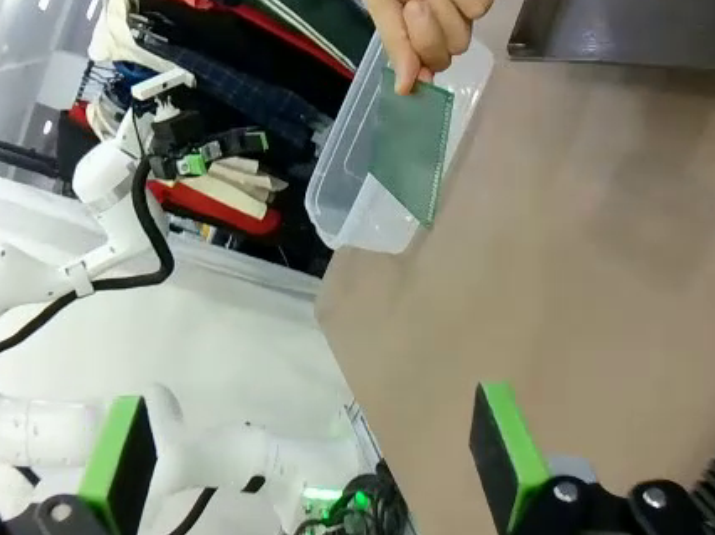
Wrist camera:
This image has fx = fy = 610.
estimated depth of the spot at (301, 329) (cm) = 201.9
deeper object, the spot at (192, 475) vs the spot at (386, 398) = spot at (192, 475)
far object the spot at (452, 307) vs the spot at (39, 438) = spot at (39, 438)
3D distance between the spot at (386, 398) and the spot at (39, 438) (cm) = 51.4
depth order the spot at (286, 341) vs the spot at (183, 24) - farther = spot at (286, 341)
